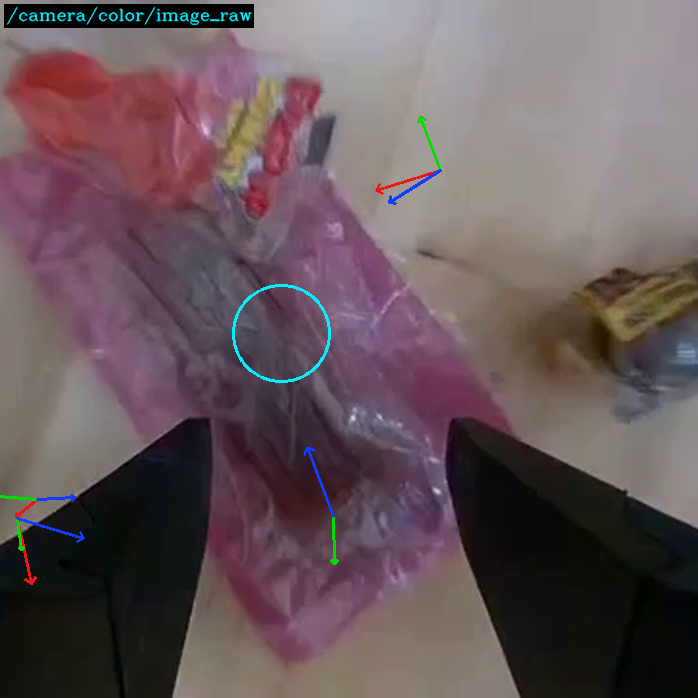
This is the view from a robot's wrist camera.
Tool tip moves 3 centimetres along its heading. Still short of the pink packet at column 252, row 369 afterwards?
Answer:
no
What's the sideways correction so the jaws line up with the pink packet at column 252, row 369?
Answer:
left by 1.7 centimetres
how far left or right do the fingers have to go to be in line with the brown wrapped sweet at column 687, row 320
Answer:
right by 5.9 centimetres
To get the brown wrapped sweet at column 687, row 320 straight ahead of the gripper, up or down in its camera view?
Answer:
up
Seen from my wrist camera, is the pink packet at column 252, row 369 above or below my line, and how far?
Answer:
up by 0.9 centimetres
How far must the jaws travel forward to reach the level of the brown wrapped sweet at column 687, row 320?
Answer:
0.8 centimetres
